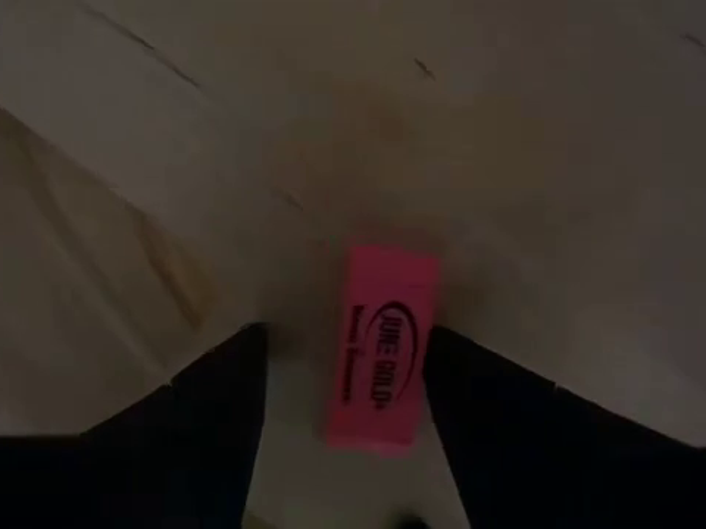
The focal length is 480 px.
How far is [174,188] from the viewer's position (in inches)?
4.05

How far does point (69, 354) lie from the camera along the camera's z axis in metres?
0.107

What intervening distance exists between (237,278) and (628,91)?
0.094 metres

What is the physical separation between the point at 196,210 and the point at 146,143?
0.059 ft

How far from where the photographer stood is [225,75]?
3.92 inches

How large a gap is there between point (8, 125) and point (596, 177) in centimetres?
13.0

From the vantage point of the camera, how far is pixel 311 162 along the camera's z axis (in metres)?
0.104

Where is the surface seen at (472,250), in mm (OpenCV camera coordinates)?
(27, -3, 110)

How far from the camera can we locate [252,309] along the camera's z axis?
0.357 feet

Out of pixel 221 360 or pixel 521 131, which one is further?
pixel 521 131

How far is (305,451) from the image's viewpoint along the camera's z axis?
11.6 cm

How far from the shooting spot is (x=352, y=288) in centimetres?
10.5

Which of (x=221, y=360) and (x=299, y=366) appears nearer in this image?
(x=221, y=360)

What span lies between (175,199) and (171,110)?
19 mm

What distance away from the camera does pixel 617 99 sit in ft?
0.350

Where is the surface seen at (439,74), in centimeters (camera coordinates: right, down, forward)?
(1.8, -4.0, 10.3)

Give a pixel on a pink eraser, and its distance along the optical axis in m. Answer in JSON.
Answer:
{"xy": [380, 347], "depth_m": 0.107}
